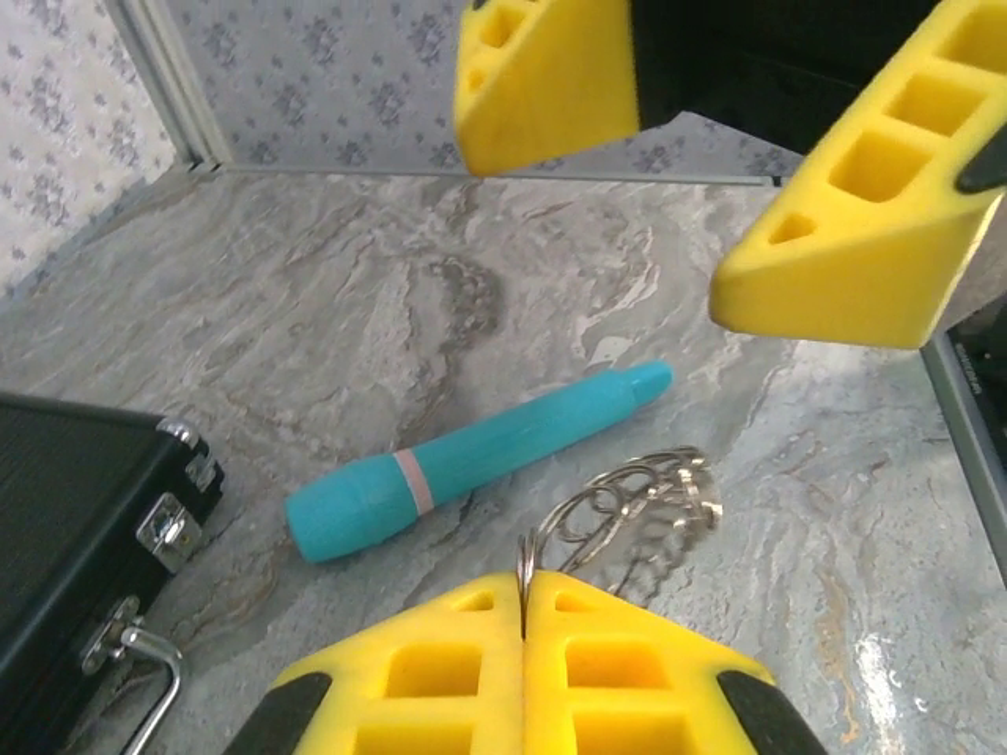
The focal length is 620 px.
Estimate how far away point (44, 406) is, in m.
0.337
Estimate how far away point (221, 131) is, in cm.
73.6
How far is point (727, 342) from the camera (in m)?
0.422
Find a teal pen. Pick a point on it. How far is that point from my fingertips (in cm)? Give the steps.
Where the fingertips would meet: at (519, 610), depth ~ 9.3 cm
Teal pen: at (351, 510), depth ~ 30.7 cm
Ahead = object depth - fingertip depth = 30.7 - 9.3 = 21.4 cm
Right of the fingertips ~ -8.1 cm
Down from the fingertips ~ 3.1 cm
Distance = sqrt(ahead**2 + right**2 + down**2) = sqrt(21.4**2 + (-8.1)**2 + 3.1**2) = 23.1 cm
